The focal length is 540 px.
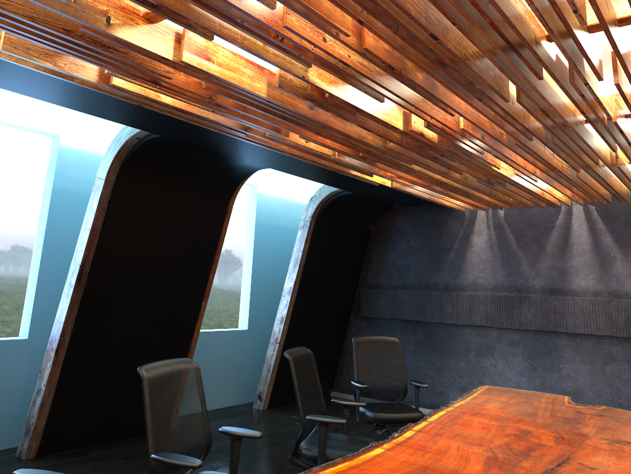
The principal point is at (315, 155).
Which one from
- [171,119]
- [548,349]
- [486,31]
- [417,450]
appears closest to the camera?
[486,31]

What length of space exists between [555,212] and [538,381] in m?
2.22

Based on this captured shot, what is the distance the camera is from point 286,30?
2708 millimetres

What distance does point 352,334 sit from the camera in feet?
29.2

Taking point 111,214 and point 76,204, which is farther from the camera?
point 76,204

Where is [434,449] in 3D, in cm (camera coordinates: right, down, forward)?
(70, 172, 317)

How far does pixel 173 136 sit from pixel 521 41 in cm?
335

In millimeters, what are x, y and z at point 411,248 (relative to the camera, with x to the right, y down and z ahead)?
(1525, 1472, 8602)

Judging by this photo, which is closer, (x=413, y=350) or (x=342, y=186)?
(x=342, y=186)

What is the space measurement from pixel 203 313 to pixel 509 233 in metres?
4.37

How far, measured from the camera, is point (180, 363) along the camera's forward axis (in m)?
3.46

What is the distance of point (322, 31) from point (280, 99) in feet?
3.07

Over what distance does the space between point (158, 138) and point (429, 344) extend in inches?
207

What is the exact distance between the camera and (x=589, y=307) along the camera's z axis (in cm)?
689

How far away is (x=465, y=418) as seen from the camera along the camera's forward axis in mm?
4004

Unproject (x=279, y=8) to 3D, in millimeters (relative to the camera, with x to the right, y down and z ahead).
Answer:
(-179, -730, 2680)

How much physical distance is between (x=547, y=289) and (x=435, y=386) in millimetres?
2174

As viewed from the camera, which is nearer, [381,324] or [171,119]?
[171,119]

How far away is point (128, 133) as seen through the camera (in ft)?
17.2

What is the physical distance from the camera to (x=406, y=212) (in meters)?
8.79

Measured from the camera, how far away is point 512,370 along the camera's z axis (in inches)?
287

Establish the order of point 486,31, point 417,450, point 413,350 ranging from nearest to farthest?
point 486,31
point 417,450
point 413,350

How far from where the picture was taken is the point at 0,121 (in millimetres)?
5771
